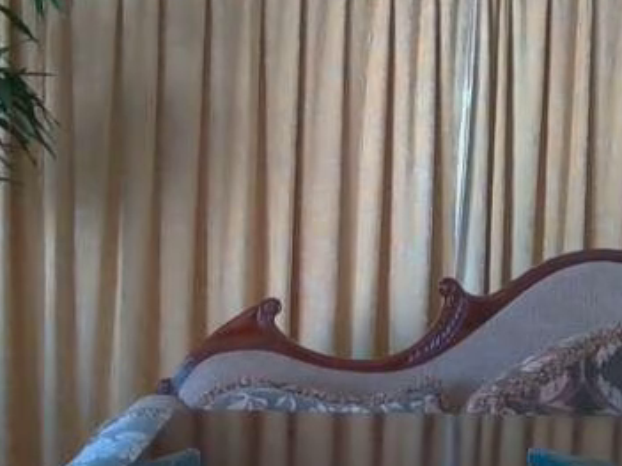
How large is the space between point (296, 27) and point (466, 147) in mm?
795

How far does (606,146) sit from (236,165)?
147.0 cm

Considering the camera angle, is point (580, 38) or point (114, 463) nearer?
point (114, 463)

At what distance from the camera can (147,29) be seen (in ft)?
8.92

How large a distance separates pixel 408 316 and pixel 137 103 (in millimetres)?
1312

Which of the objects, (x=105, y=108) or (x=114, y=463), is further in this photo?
(x=105, y=108)

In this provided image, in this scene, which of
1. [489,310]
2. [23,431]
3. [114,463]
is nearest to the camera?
[114,463]

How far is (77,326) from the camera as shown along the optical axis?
2.67 m

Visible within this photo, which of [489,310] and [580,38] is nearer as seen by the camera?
[489,310]

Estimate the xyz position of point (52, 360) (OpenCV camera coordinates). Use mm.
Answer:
(-978, 484, 2630)

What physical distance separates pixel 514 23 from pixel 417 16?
39.3 centimetres

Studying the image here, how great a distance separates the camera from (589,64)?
9.222 ft

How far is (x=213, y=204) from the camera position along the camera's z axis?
2715mm

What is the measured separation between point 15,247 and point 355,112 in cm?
138.8

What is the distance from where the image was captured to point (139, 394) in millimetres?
2682

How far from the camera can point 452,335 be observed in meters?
2.18

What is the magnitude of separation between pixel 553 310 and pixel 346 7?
1.40 m

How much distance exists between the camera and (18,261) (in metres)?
2.67

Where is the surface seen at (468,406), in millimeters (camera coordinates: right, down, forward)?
(441, 485, 1905)

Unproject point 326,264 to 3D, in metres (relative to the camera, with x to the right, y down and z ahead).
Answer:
(0.062, 0.126, 2.692)

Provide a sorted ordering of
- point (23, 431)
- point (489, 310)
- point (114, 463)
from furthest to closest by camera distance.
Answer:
point (23, 431)
point (489, 310)
point (114, 463)

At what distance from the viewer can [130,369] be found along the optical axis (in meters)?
2.70

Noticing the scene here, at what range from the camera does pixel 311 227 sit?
270.2 cm
